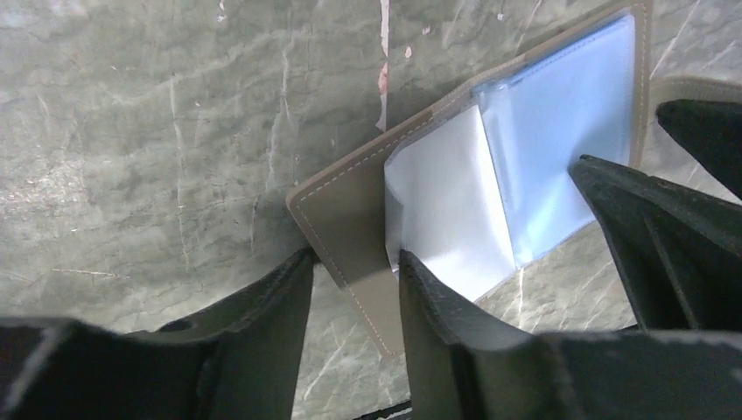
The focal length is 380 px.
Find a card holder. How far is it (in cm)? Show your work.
Position in the image: (486, 205)
Opposite edges: (387, 256), (633, 83)
Size in pixels = √((633 - 387)² + (256 - 83)²) = 301 px
Physical size ≈ 13.2 cm
Depth = focal length × physical size / size in pixels = 380 × 13.2 / 301 = 16.7 cm
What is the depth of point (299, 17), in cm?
11.1
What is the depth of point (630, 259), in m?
0.153
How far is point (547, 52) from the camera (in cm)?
14.4
